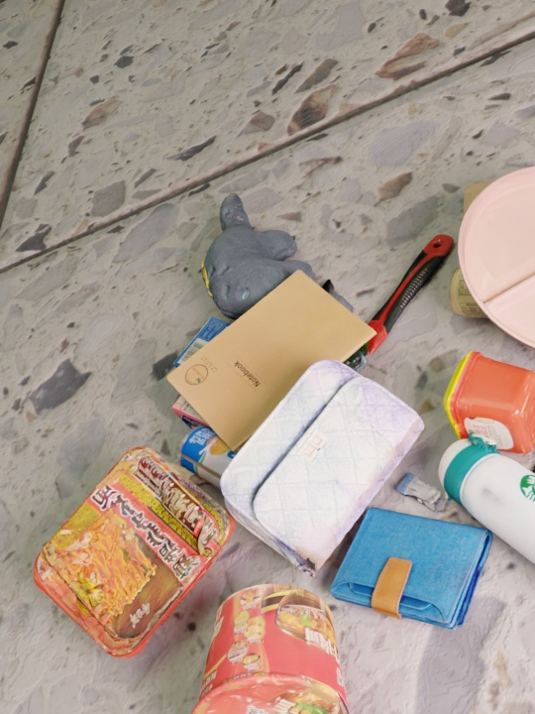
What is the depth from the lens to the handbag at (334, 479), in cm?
91.6
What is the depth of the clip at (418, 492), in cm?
90.8
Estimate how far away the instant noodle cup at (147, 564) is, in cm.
96.6
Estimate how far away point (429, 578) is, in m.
0.834
